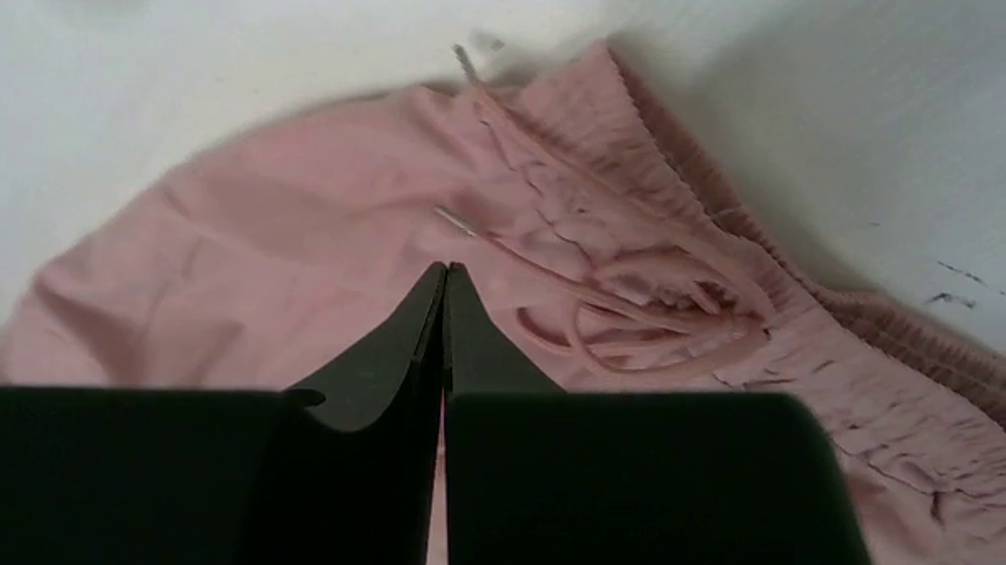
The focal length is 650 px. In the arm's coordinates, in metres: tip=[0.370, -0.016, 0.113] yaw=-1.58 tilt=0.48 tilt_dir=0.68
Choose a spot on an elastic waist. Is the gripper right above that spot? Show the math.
Elastic waist: pixel (690, 211)
Where the gripper would land: (527, 148)
Error right in the picture ≈ 0.053 m
Error up in the picture ≈ -0.016 m
Picture right, in the arm's axes = (cos(yaw), sin(yaw)) = (cos(-1.58), sin(-1.58)) = (-0.009, -1.000)
Picture up, in the arm's axes = (-sin(yaw), cos(yaw)) = (1.000, -0.009)
Move = error right × picture right + error up × picture up = 0.053 × (-0.009, -1.000) + (-0.016) × (1.000, -0.009) = (-0.016, -0.053) m
Target = tip + move = (0.370, -0.016) + (-0.016, -0.053) = (0.354, -0.069) m
Distance to move = √((-0.016)² + (-0.053)²) = 0.055 m
Lined up (within 0.02 m)? 0.055 ≥ 0.02, so no
